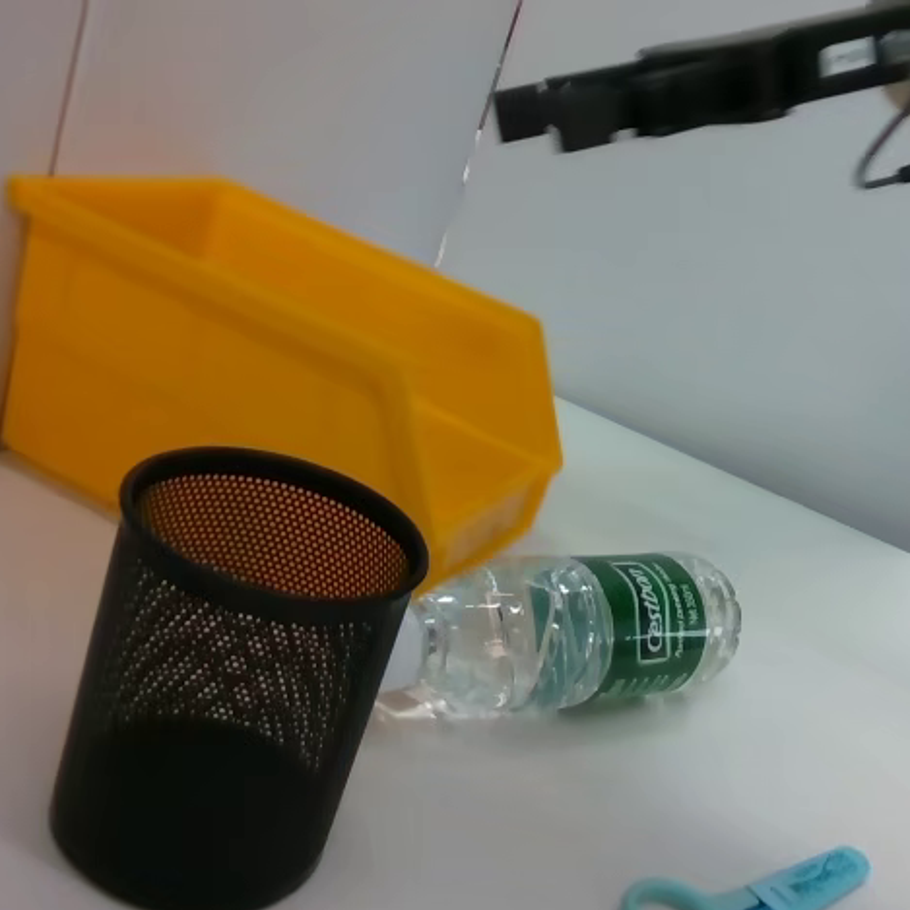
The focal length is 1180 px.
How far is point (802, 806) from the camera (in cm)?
47.3
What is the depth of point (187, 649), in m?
0.295
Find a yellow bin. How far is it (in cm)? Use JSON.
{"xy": [282, 330], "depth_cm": 43.9}
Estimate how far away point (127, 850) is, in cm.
31.3
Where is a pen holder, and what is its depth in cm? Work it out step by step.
Pixel: (227, 701)
Opposite edges: (87, 654), (369, 717)
Size in the image = sqrt((369 - 87)**2 + (717 - 654)**2) = 289 px
Physical size ~ 7.6 cm
Depth = focal length * physical size / size in the image = 1180 * 7.6 / 289 = 31.0 cm
